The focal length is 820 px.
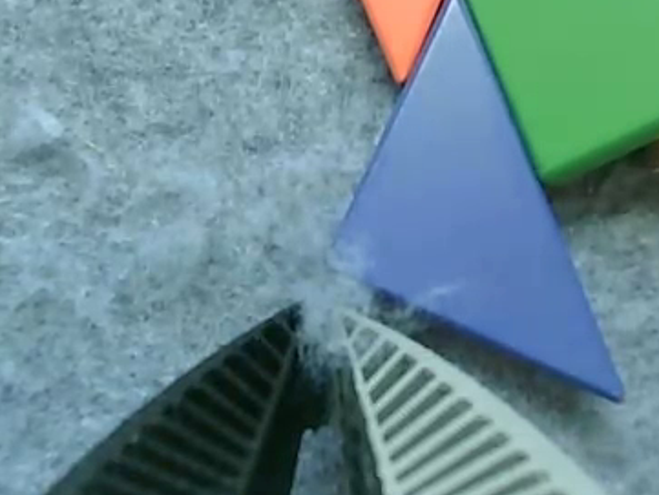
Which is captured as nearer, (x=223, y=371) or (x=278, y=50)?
(x=223, y=371)

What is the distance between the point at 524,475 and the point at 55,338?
0.08 meters

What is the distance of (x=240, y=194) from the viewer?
0.14 metres

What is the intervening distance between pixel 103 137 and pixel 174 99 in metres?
0.01

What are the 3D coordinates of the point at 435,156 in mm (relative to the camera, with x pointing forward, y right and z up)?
(120, 16, 13)

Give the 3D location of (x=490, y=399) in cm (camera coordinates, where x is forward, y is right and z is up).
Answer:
(10.1, 2.0, -1.8)

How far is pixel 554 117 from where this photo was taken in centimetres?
11.7

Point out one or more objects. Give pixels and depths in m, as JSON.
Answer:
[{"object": "green square", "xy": [617, 19], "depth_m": 0.112}, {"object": "violet triangle", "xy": [475, 216], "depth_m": 0.119}]

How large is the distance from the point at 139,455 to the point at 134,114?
0.06 meters

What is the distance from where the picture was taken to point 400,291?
120mm

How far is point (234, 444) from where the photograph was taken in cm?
10.1

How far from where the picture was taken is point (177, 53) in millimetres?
136

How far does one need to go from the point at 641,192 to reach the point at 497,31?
0.03 meters

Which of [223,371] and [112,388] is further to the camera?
[112,388]

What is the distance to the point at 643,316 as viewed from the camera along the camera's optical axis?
5.03 inches

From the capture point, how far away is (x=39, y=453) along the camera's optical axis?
0.454 ft

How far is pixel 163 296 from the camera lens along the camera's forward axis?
13.6 cm
